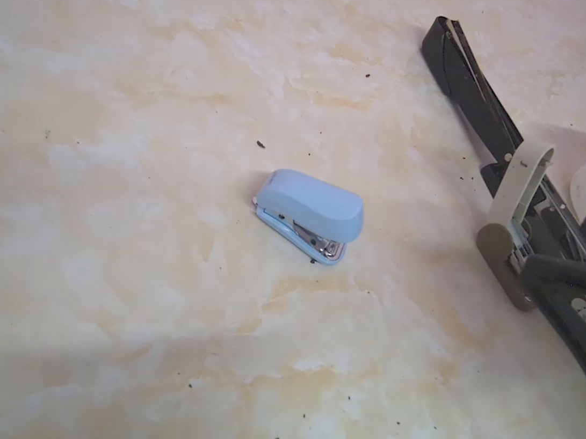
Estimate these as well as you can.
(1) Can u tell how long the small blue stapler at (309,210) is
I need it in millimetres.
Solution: 57 millimetres end to end.
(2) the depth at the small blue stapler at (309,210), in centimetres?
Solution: That's 19.4 centimetres.
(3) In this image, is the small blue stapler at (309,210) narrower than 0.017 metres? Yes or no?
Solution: no
